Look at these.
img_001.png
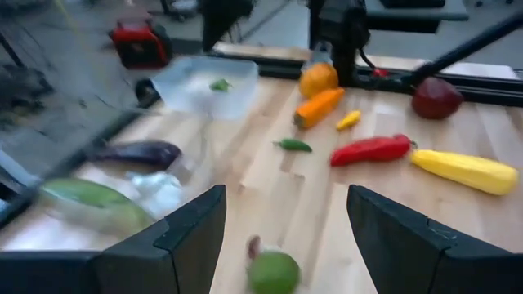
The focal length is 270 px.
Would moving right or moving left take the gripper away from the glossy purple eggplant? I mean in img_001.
Right
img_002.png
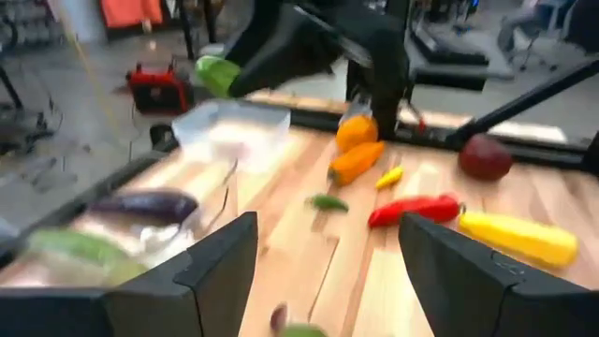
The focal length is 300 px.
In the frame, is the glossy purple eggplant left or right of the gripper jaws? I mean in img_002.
Left
